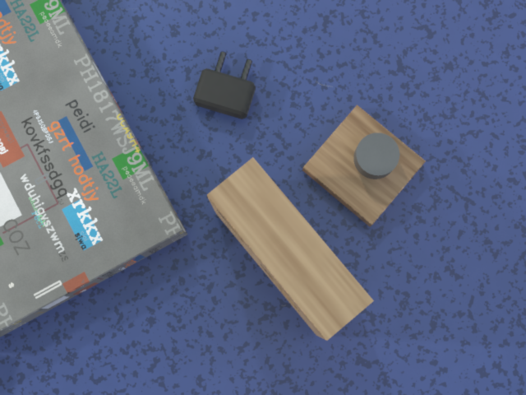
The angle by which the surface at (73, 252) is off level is 0°.
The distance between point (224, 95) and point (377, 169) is 12 centimetres.
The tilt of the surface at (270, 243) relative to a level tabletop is 0°.
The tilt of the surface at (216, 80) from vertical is 90°.
